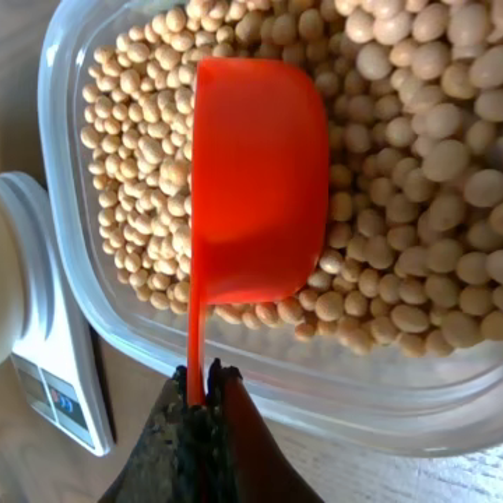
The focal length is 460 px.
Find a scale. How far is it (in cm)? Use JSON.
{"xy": [52, 356], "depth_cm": 34.7}
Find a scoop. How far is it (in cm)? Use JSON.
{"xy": [260, 123], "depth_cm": 9.3}
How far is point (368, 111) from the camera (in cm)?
9.5
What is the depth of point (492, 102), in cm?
7.5
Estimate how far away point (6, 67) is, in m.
0.365
